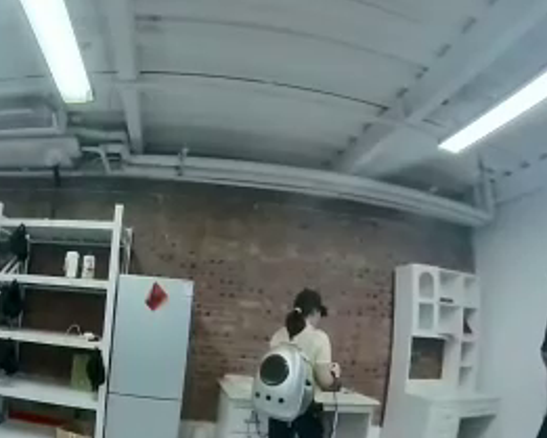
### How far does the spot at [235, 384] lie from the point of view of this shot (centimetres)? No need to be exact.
About 237 centimetres

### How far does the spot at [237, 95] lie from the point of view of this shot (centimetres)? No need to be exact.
About 239 centimetres

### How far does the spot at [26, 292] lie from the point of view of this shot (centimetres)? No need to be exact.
About 205 centimetres

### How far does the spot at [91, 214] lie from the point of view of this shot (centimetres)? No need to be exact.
About 257 centimetres

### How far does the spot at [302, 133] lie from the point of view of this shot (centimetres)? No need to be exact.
About 304 centimetres

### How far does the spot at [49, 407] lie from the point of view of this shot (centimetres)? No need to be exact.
About 180 centimetres

